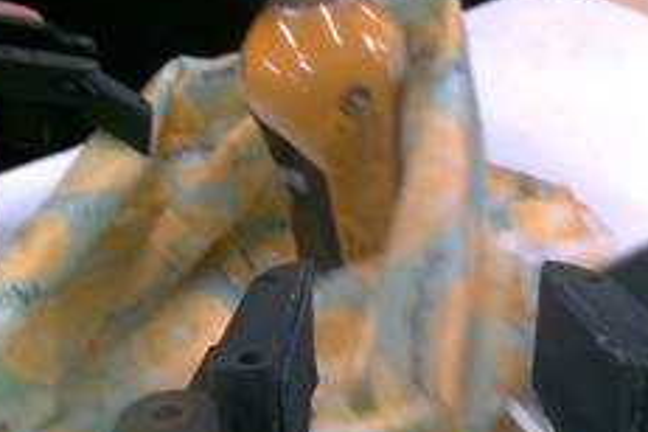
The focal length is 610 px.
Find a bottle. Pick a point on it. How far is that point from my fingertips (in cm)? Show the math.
Where the fingertips would meet: at (420, 306), depth ≈ 11.2 cm
Bottle: at (321, 74), depth ≈ 20.0 cm
Ahead = object depth - fingertip depth = 20.0 - 11.2 = 8.8 cm
Right of the fingertips ≈ -2.5 cm
Down from the fingertips ≈ -7.1 cm
Total distance = √(ahead² + right² + down²) = √(8.8² + (-2.5)² + (-7.1)²) = 11.6 cm
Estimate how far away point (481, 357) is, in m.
0.19
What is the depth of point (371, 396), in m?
0.19
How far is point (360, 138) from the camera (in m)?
0.21
